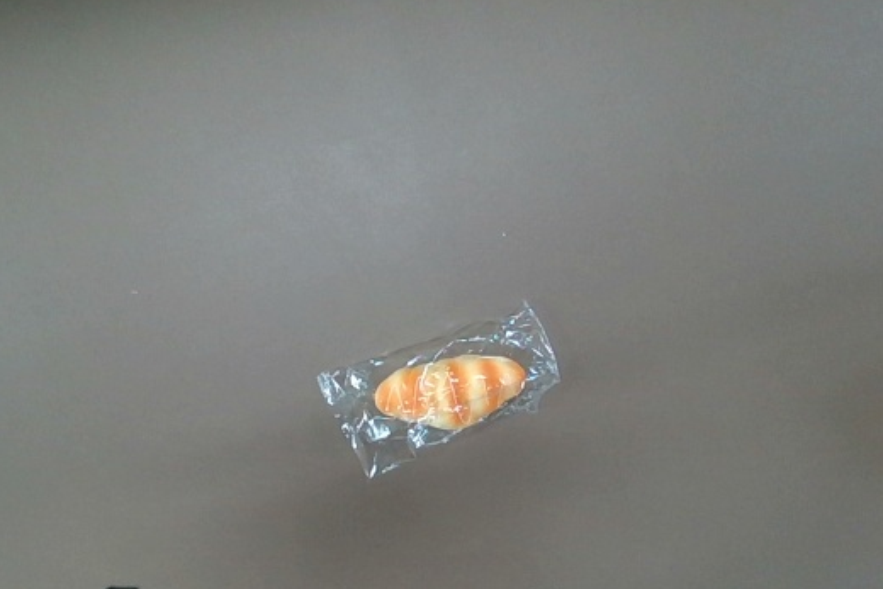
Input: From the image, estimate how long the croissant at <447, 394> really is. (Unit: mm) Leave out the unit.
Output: 128
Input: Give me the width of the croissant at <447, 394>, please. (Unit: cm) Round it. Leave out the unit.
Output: 6
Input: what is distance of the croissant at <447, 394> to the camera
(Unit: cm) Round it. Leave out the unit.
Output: 57
